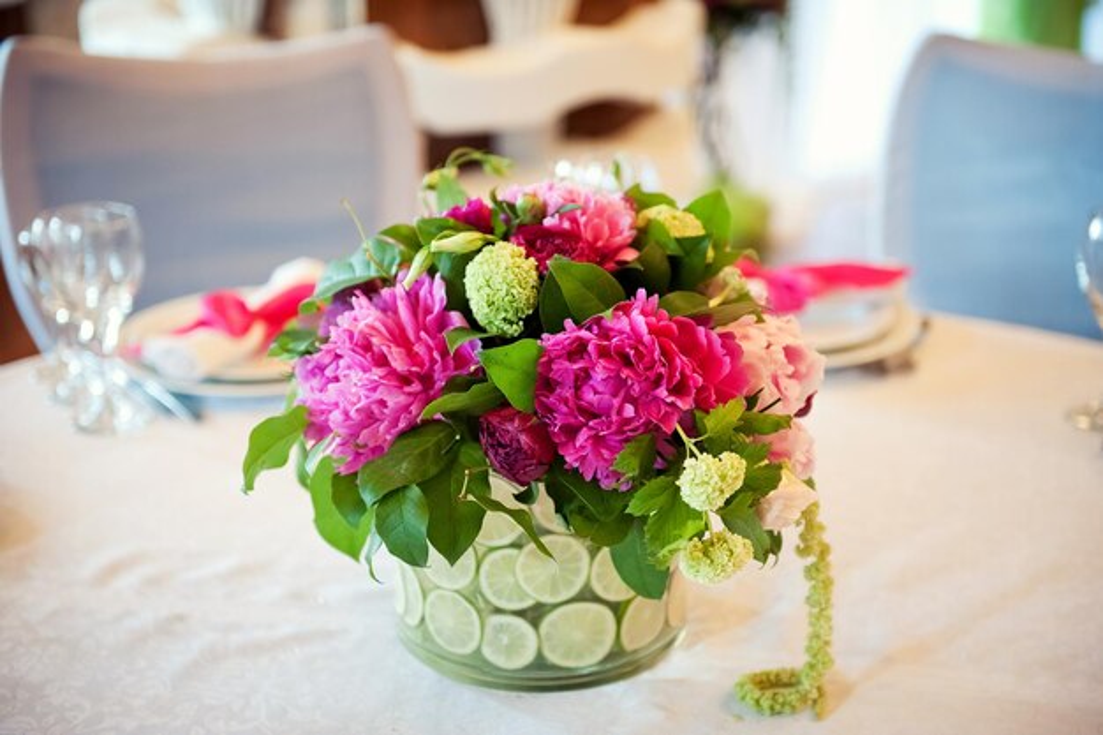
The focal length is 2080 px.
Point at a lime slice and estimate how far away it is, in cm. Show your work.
Location: (577, 635)
Endpoints: (540, 645), (615, 623)
Size in the image = √((615 - 540)² + (645 - 623)²) = 78 px
True size ≈ 5.3 cm
Depth = focal length × true size / size in the image = 2080 × 5.3 / 78 = 141.3 cm
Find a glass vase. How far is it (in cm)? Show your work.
Location: (532, 608)
Endpoints: (399, 598), (681, 623)
Size in the image = √((681 - 399)² + (623 - 598)²) = 283 px
True size ≈ 18.9 cm
Depth = focal length × true size / size in the image = 2080 × 18.9 / 283 = 138.9 cm
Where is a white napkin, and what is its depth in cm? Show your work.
Location: (217, 342)
Endpoints: (161, 374), (323, 265)
Size in the image = √((323 - 161)² + (374 - 265)²) = 195 px
True size ≈ 16.6 cm
Depth = focal length × true size / size in the image = 2080 × 16.6 / 195 = 177.1 cm
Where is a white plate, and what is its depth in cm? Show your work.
Location: (214, 385)
Endpoints: (127, 319), (282, 393)
Size in the image = √((282 - 127)² + (393 - 319)²) = 172 px
True size ≈ 14.7 cm
Depth = focal length × true size / size in the image = 2080 × 14.7 / 172 = 177.8 cm
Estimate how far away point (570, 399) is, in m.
1.291
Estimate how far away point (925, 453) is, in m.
1.696
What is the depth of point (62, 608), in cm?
149.3
